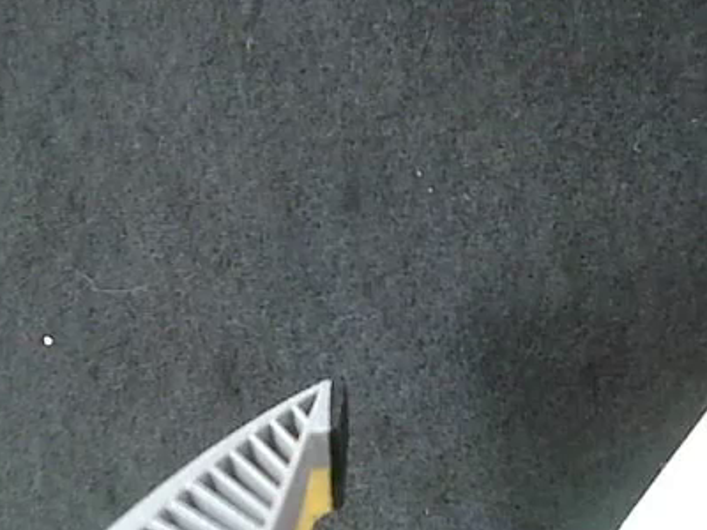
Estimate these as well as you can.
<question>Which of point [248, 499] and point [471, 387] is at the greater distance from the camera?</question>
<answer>Probably point [471, 387].</answer>
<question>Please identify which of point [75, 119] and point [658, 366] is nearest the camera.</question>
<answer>Point [658, 366], by the look of it.</answer>
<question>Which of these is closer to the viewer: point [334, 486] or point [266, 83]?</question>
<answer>Point [334, 486] is nearer.</answer>
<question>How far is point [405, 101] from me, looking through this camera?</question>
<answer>Close to 16.4 cm.</answer>
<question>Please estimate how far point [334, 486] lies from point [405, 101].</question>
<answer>Around 8.1 cm.</answer>
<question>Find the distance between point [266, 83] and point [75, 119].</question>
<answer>I'd say 5.0 cm.</answer>
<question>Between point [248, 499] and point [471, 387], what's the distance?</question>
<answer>6.3 cm or so.</answer>
